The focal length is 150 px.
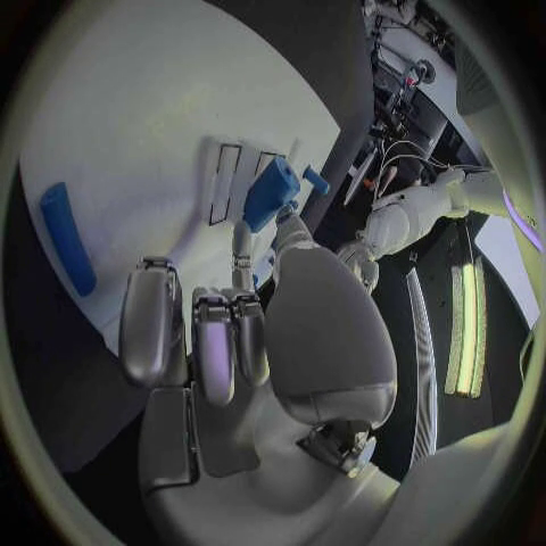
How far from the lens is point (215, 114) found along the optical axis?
75mm

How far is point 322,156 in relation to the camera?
242mm

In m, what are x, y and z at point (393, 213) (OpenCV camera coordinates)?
(0.304, -0.116, 0.292)

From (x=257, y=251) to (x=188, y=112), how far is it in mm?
211

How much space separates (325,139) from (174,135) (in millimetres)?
239

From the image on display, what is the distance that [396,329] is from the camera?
146.3 cm

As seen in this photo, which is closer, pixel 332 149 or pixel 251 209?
pixel 251 209

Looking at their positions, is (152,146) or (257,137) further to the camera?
(257,137)

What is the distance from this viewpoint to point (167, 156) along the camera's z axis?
0.228ft

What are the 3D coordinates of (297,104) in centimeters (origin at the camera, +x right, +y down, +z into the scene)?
(2.9, -13.7, 11.8)

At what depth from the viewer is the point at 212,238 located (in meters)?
0.151

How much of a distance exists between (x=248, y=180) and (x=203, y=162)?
0.040 m

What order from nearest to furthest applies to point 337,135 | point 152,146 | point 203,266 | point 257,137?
point 152,146 → point 257,137 → point 203,266 → point 337,135

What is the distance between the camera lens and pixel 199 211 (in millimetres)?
117

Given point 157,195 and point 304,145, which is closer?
point 157,195

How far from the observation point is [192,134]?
74 millimetres

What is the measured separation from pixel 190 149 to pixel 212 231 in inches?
2.85

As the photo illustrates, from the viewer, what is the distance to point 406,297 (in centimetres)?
202.3

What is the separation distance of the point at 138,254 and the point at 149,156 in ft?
0.188

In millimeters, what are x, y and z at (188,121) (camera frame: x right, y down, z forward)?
(-47, -71, 66)

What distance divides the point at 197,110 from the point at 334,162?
1.184 feet

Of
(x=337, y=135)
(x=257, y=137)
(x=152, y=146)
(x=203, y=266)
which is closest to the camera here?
(x=152, y=146)

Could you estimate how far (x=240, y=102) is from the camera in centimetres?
8.1
